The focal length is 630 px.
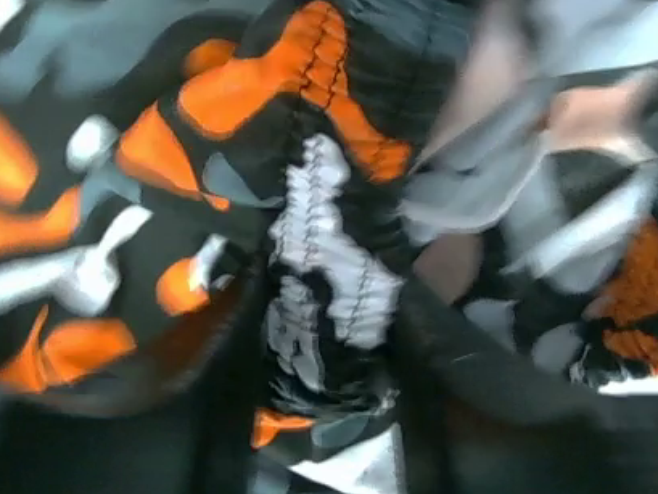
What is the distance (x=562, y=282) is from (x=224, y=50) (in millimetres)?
99

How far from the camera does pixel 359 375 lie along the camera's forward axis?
13.6 centimetres

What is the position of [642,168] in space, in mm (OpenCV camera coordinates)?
(72, -18, 149)

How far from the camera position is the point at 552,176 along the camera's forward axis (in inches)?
5.97

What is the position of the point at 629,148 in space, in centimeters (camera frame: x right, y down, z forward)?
(6.9, -2.3, 14.8)

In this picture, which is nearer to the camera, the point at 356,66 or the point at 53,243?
the point at 356,66

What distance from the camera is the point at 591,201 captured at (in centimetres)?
15.1

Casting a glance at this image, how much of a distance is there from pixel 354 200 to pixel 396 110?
2.2cm

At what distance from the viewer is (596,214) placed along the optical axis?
152 mm

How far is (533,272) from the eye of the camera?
154 mm

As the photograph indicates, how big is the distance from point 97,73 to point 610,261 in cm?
14.0

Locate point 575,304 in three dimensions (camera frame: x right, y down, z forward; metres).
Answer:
(0.059, 0.014, 0.156)

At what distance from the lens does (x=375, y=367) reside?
0.136 metres

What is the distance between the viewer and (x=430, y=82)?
0.137 metres

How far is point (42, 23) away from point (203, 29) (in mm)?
46

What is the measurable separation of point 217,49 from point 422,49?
0.052 m

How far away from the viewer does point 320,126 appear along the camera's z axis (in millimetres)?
140

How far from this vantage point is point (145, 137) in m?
0.166

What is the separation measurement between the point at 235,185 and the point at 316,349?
0.049 metres
